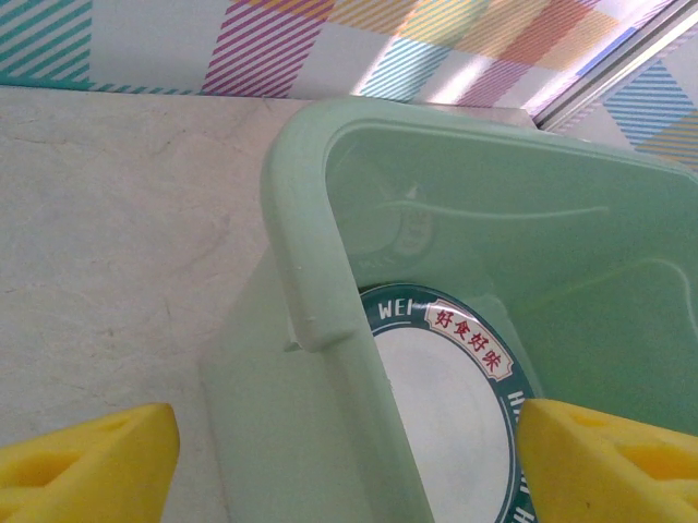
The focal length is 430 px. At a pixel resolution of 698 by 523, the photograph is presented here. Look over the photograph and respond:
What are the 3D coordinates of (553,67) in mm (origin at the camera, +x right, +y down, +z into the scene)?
(298, -277, 600)

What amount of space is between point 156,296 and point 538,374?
34.7 cm

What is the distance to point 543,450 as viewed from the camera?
0.270 feet

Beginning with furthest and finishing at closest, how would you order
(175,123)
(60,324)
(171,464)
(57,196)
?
(175,123) → (57,196) → (60,324) → (171,464)

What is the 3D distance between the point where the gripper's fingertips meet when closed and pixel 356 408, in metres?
0.004

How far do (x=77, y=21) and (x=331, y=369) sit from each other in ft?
1.016

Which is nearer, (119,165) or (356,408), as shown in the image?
(356,408)

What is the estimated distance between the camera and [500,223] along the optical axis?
0.259m

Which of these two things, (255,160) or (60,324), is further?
(255,160)

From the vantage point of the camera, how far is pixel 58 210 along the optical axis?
0.854ft

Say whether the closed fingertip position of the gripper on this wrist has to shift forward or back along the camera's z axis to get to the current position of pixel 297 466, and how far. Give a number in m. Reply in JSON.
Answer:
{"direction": "forward", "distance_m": 0.050}

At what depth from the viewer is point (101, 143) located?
0.295m

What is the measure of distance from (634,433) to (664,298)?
0.325 metres

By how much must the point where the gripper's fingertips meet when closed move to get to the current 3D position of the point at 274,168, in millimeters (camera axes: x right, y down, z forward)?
(-18, -60, 18)

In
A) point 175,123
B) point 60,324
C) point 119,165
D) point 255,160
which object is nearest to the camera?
point 60,324

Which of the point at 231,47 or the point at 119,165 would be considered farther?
the point at 231,47

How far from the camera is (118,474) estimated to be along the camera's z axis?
7.1 cm

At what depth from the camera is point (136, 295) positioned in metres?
0.262

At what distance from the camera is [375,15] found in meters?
0.379

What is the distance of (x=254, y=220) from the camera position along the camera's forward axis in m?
0.331

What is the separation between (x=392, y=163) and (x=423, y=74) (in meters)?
0.383

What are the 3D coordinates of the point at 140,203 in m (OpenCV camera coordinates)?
(-0.138, -0.041, 0.290)

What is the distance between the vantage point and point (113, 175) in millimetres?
289

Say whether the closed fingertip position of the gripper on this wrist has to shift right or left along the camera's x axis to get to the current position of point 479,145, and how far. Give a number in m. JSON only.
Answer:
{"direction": "right", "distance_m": 0.054}

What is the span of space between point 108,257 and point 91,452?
0.223 m

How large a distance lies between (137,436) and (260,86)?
0.379 meters

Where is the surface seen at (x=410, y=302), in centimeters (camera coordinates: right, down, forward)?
(4.5, 2.6, 28.8)
